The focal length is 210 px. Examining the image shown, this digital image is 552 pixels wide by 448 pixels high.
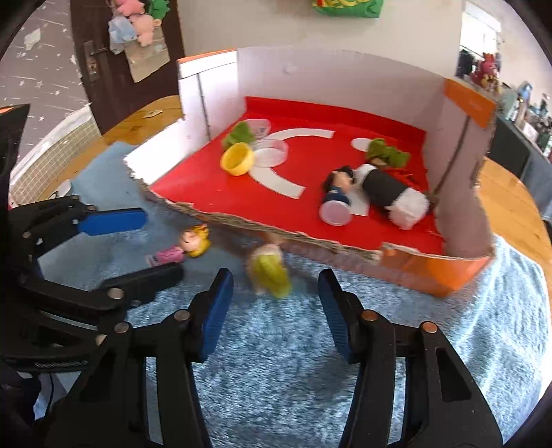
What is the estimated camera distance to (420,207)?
12.6 centimetres

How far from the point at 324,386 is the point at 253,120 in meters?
0.27

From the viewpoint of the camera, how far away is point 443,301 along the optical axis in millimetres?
102

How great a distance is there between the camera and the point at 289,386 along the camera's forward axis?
3.40 inches

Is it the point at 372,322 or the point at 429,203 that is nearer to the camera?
the point at 372,322

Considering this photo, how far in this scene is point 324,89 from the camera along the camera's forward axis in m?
0.23

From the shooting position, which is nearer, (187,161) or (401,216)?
(401,216)

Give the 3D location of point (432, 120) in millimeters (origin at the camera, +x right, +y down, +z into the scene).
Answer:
(192, -120, 184)

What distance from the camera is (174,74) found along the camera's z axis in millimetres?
1147

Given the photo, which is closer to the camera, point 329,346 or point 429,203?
point 329,346

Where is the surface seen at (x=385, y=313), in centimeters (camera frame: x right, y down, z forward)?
(6.7, 5.7, 10.7)

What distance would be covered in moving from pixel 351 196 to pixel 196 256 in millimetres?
129

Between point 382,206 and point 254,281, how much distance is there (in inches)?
4.16

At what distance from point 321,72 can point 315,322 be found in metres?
0.27

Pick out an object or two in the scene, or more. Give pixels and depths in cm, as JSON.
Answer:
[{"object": "cardboard box", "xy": [431, 272], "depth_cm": 8.3}, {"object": "dark-haired figurine", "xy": [336, 192], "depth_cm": 14.2}, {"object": "blurred yellow-green toy", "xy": [270, 269], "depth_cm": 11.3}, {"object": "yellow cup", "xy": [238, 159], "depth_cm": 18.6}]

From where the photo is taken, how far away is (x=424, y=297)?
0.11m

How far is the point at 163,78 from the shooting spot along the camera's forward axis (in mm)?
1079

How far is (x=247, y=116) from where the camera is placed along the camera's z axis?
0.940 feet
